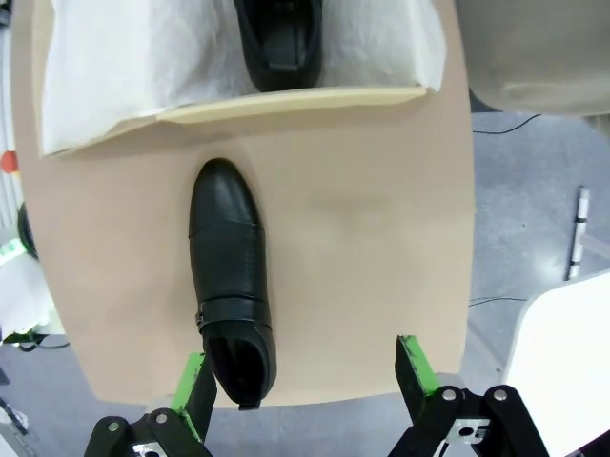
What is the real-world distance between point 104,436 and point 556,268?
1.55 metres

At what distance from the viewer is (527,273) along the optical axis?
1176 mm

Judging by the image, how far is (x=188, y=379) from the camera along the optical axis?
108mm

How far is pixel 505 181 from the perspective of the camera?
1089 millimetres

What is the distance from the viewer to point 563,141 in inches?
39.33

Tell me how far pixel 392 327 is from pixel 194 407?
0.32 metres

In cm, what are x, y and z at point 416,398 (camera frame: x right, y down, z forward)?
(3.9, 5.2, 10.2)

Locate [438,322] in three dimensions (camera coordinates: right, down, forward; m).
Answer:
(0.170, 0.098, 0.385)

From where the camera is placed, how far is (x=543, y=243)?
3.707 ft

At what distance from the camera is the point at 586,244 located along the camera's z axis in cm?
106.8

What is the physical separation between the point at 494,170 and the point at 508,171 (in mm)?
60

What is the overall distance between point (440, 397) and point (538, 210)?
1.34 metres

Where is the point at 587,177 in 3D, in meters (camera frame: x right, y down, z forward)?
(1.151, -0.247, 1.016)

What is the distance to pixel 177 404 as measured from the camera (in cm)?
9.7

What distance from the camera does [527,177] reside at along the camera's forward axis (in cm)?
106.9

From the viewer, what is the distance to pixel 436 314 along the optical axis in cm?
38.2

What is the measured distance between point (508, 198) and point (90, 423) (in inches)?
92.47
